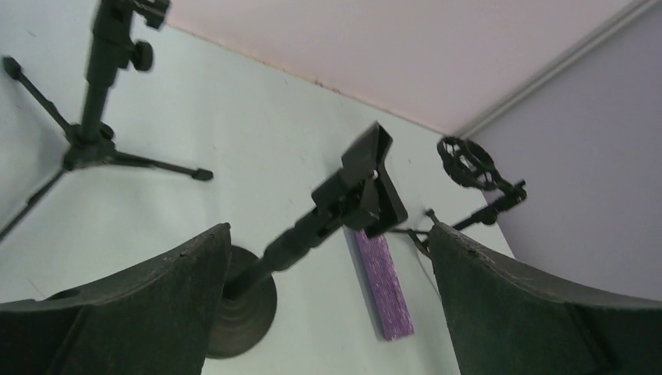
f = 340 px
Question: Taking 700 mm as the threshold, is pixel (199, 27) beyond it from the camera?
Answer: no

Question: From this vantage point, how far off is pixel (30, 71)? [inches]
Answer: 13.1

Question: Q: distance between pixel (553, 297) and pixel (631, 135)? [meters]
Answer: 0.892

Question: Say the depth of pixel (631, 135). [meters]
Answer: 0.715

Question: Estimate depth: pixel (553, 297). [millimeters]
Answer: 67

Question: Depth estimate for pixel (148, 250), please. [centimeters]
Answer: 31.3

